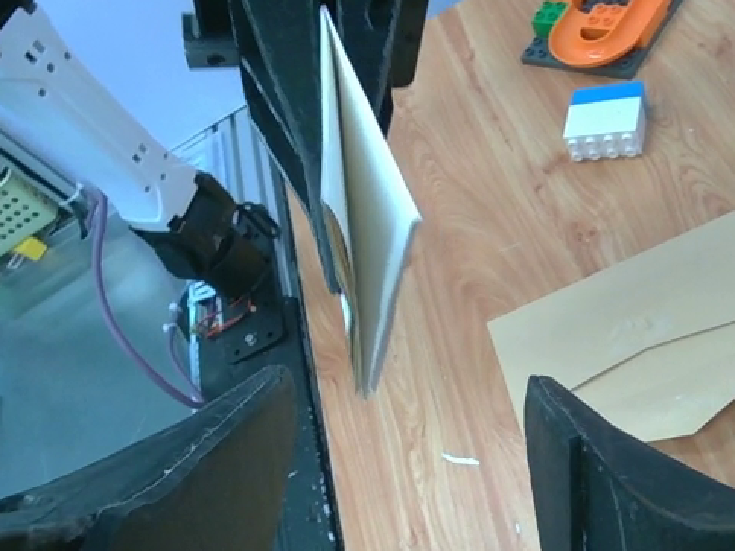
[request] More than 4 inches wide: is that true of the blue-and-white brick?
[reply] no
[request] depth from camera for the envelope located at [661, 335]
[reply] 19.2 inches, roughly.
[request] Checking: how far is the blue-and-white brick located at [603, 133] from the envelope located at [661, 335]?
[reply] I get 7.5 inches.
